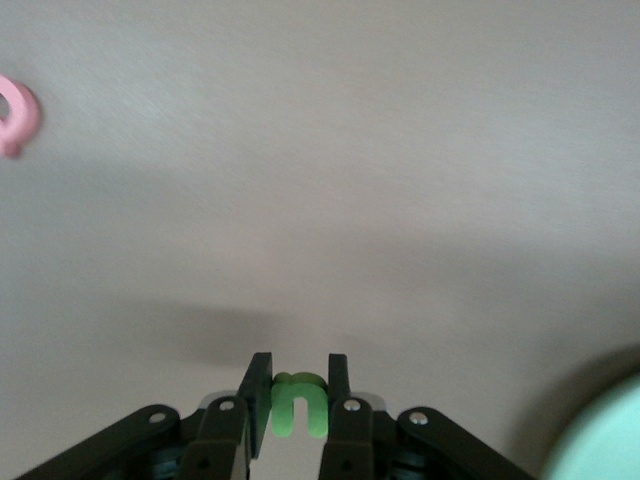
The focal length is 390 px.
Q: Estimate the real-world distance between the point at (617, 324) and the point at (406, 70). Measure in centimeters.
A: 18.6 cm
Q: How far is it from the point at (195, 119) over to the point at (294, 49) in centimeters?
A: 6.1 cm
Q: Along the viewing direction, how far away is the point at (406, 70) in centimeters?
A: 19.5 cm
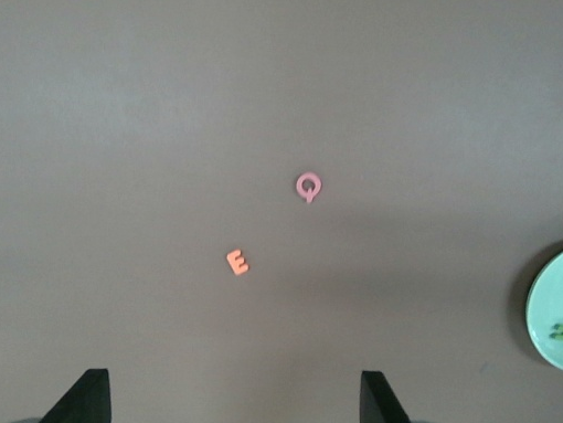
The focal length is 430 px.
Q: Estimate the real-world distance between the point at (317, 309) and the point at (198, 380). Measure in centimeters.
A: 20.8 cm
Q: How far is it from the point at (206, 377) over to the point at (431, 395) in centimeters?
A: 34.1 cm
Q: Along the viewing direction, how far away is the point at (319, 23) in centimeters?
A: 56.4 cm
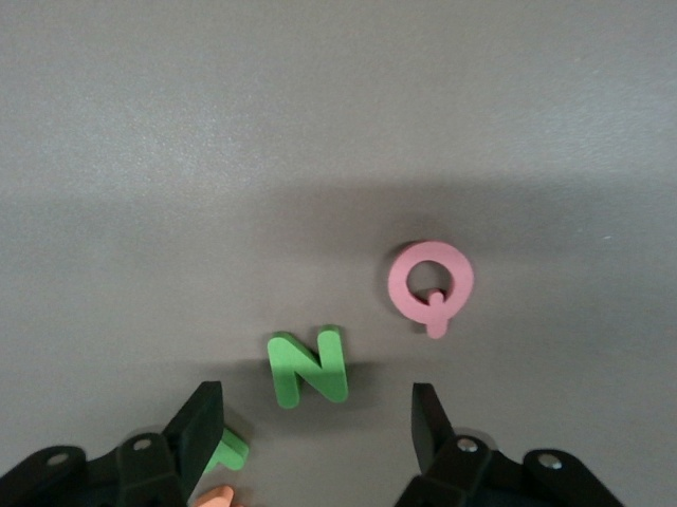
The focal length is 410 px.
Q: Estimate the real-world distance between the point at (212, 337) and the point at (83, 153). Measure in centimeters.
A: 8.9 cm
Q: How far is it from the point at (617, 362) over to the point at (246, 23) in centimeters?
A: 20.4 cm
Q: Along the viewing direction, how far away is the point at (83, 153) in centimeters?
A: 15.9 cm
